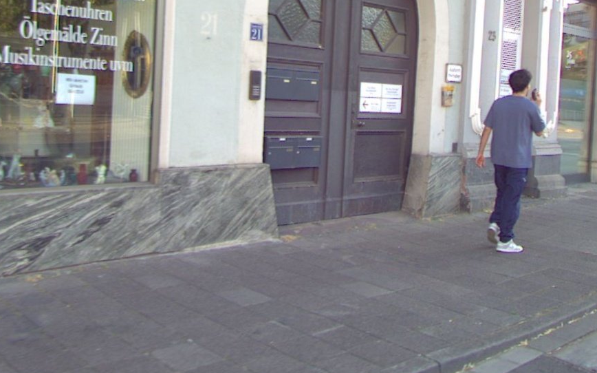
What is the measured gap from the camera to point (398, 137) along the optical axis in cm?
800

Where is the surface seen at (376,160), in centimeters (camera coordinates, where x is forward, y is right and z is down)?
(777, 87, -29)

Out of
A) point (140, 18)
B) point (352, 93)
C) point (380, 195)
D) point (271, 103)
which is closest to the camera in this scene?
point (140, 18)

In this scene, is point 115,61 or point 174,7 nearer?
point 115,61

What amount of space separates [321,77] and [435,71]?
5.63 ft

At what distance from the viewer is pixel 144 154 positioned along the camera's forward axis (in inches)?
220

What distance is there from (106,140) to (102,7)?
1632mm

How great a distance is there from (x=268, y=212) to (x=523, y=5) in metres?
5.39

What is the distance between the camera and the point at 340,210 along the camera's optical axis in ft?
24.2

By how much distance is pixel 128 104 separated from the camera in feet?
18.8

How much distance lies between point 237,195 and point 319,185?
4.69 feet

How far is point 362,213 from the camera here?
747 centimetres

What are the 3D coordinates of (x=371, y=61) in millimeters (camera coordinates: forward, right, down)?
(7470, 794, -1320)

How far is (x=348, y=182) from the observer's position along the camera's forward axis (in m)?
7.39

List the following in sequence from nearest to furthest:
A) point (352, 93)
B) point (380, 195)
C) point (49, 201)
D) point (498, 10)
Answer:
1. point (49, 201)
2. point (352, 93)
3. point (380, 195)
4. point (498, 10)

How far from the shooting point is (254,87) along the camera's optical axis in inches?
237

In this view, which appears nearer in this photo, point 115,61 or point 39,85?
point 115,61

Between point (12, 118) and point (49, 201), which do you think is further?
point (12, 118)

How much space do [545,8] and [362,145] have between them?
3.83 metres

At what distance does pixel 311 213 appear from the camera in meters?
7.10

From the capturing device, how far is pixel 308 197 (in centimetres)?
705

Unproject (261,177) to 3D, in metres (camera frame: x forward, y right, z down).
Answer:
(6.12, -0.33, -0.08)

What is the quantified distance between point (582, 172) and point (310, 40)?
669 cm
